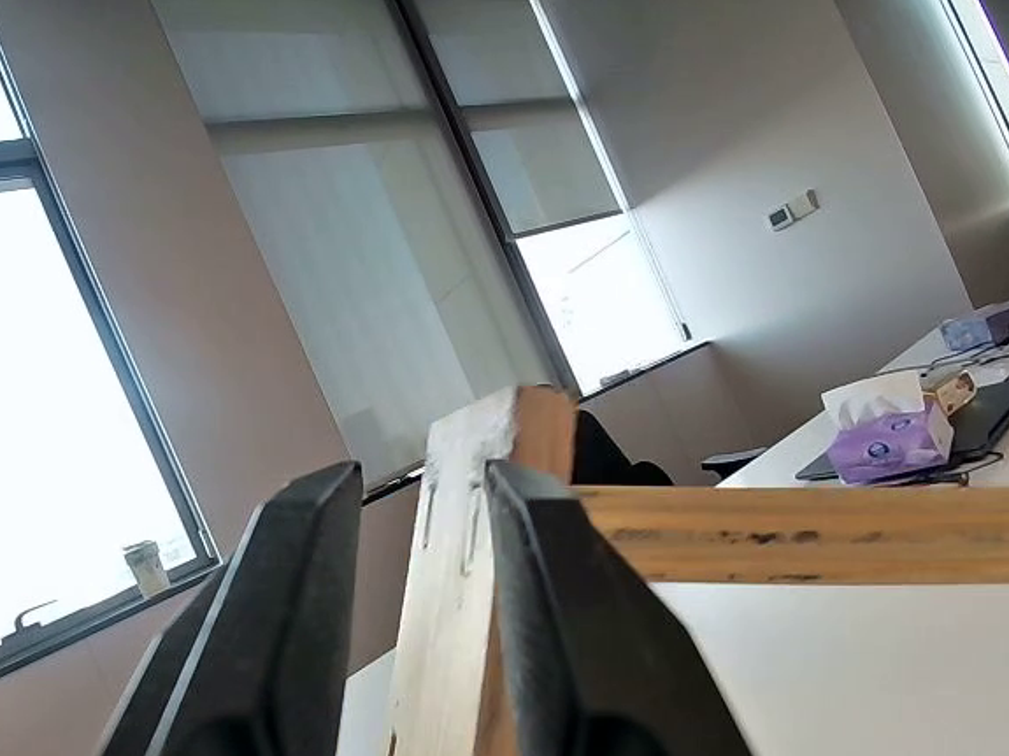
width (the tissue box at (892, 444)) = 80 mm.
